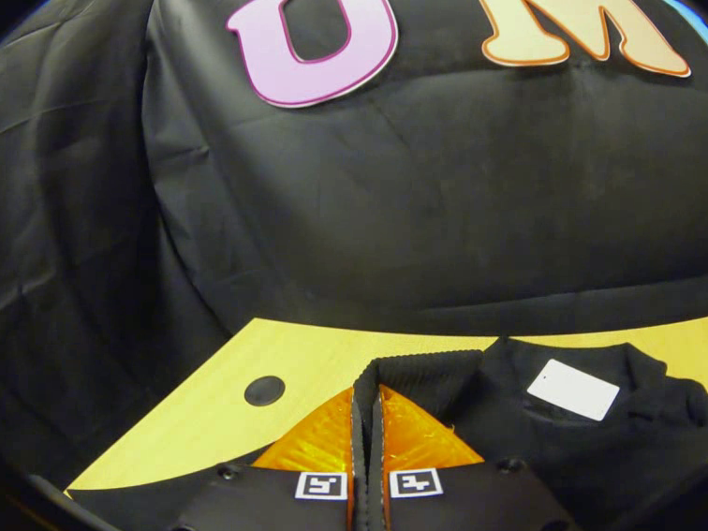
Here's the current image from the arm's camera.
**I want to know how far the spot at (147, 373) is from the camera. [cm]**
Approximately 65.2 cm.

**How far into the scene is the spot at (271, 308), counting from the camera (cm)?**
The depth is 72.5 cm.

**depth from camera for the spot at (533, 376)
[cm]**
Looks like 23.2 cm.

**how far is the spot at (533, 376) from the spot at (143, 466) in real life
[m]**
That's roughly 0.434 m.

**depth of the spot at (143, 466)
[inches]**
I'd say 8.3 in.

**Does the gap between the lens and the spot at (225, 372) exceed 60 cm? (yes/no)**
no

